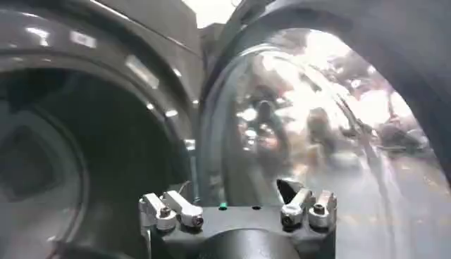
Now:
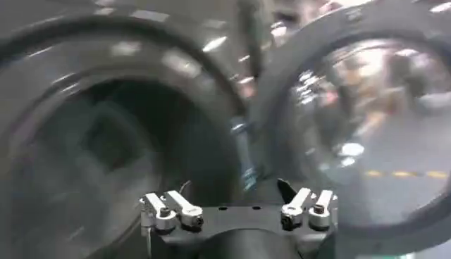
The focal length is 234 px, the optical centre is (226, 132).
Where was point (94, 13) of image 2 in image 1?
out of view
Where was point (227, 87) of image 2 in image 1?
[185, 107]
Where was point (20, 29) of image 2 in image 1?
out of view
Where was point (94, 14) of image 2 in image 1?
out of view
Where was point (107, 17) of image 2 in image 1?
out of view
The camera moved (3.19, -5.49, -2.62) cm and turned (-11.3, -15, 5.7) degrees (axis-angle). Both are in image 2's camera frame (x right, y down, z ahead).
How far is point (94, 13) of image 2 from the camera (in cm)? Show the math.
Match in image 1: out of view, so can't triangulate
Estimated depth ≈ 34.5 cm
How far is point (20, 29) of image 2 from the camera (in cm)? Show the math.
Match in image 1: out of view, so can't triangulate
Estimated depth ≈ 28.8 cm
